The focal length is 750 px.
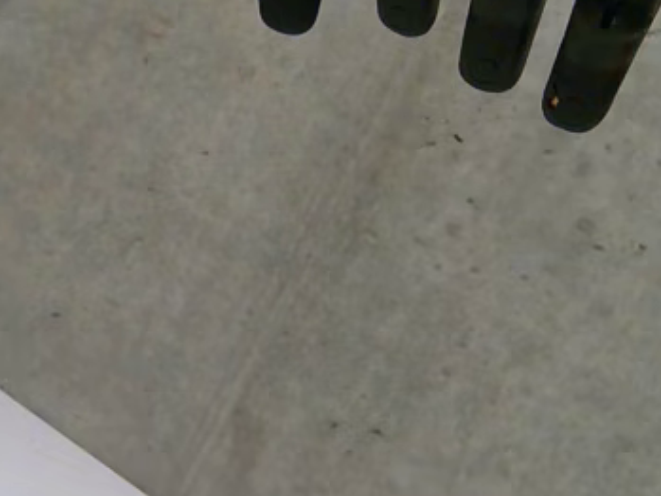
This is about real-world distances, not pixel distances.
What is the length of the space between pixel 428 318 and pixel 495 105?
19.1cm

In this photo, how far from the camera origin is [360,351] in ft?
2.169

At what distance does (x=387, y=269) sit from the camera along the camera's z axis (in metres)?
0.665

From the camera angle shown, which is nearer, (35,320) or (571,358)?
(571,358)

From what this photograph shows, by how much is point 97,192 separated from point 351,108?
0.893ft

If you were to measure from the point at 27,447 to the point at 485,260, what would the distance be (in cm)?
44.1

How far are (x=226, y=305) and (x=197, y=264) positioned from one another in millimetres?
51

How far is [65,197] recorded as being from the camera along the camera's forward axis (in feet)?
2.503

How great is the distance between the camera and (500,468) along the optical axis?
617 mm

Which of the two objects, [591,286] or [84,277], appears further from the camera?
[84,277]

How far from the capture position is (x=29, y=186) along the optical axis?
0.777 meters

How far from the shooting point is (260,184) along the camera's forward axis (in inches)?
27.87

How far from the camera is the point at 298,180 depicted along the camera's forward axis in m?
0.698

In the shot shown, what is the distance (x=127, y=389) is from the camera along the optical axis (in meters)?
0.715

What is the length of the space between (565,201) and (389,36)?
216mm

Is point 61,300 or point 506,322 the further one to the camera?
point 61,300

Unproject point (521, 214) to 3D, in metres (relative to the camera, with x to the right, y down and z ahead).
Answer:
(0.158, -0.027, 0.642)

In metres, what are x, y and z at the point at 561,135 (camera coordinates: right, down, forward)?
(0.190, -0.092, 0.643)

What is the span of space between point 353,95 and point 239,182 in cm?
13.3

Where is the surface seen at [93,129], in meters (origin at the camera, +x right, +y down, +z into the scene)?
(-0.246, -0.123, 0.764)

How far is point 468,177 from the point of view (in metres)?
0.658
